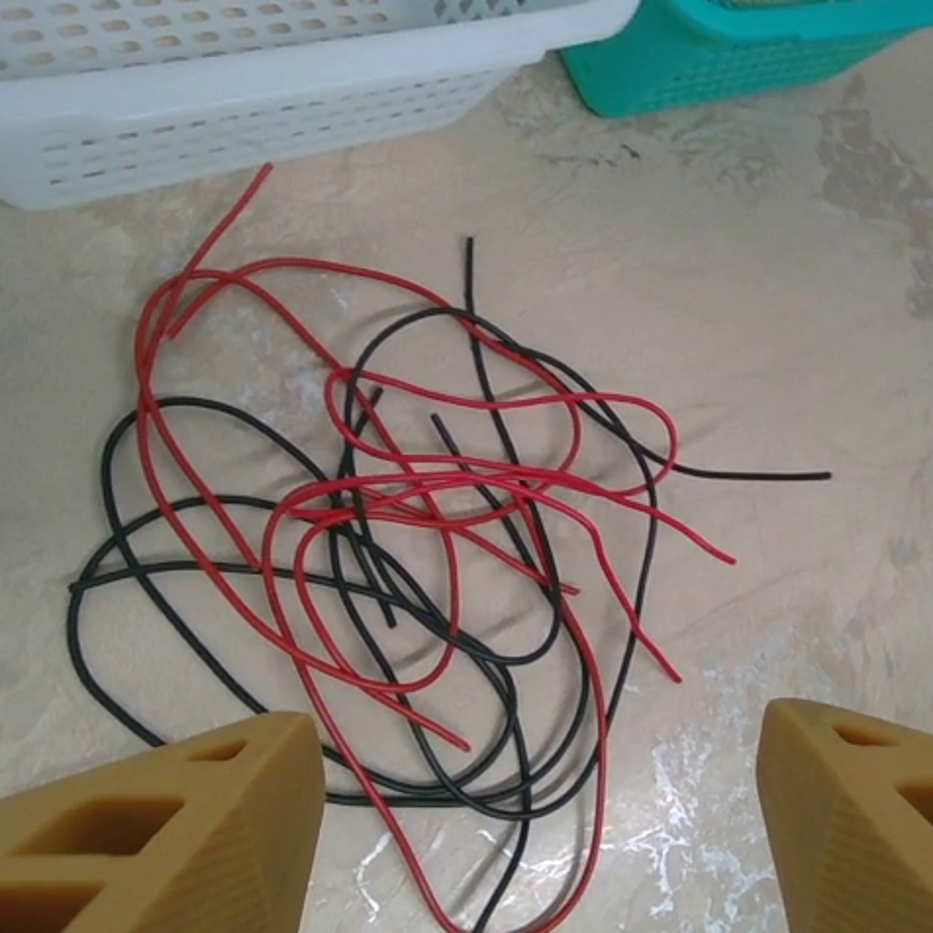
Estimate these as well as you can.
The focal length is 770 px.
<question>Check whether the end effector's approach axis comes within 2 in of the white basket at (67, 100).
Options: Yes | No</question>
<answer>No</answer>
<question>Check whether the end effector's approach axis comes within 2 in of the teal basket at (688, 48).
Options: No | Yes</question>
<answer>No</answer>
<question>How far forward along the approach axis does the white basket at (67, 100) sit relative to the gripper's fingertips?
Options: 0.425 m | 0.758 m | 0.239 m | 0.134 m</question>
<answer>0.134 m</answer>
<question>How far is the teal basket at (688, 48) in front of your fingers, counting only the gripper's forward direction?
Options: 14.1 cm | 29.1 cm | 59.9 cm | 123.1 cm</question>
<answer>29.1 cm</answer>
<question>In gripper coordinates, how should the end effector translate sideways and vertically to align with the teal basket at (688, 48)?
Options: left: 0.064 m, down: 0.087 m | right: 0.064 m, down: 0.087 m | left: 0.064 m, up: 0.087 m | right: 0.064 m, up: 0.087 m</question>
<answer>right: 0.064 m, up: 0.087 m</answer>
